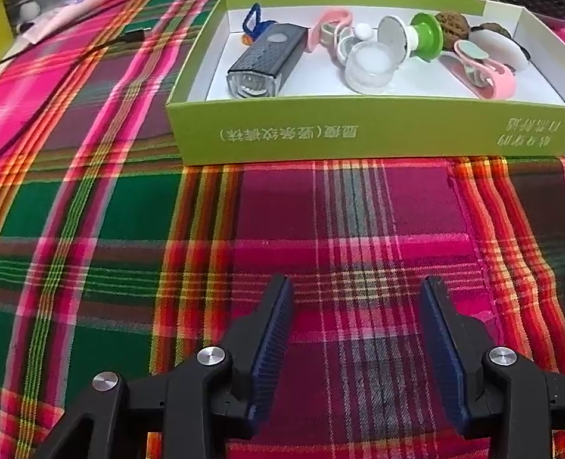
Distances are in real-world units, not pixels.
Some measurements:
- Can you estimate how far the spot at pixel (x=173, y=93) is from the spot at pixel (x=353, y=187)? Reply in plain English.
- A straight line from the spot at pixel (x=353, y=187) to the spot at pixel (x=173, y=93) would be 8.9 centimeters long.
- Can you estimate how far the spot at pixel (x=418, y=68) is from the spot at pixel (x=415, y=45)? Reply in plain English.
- A straight line from the spot at pixel (x=415, y=45) to the spot at pixel (x=418, y=68) would be 1.7 centimeters long.
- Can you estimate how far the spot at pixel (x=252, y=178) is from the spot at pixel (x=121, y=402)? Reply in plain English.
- A straight line from the spot at pixel (x=121, y=402) to the spot at pixel (x=252, y=178) would be 11.4 centimeters long.
